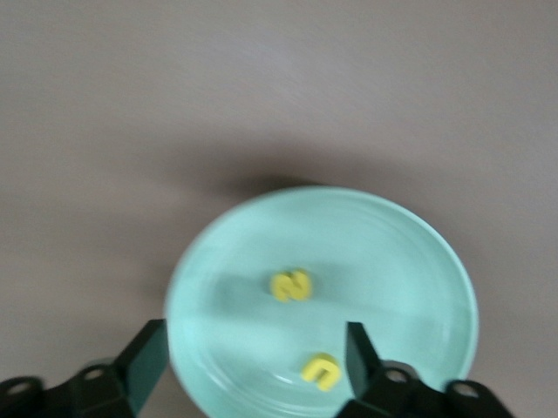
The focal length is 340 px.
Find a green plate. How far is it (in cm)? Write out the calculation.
Location: (384, 272)
Edge pixels: (167, 318), (470, 286)
Size in pixels = sqrt((470 - 167)**2 + (318 - 286)**2) = 305 px
Actual size ~ 18.9 cm
Distance = focal length * actual size / size in pixels = 340 * 18.9 / 305 = 21.1 cm
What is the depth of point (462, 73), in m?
0.195
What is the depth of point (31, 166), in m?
0.220
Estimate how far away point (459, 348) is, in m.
0.214
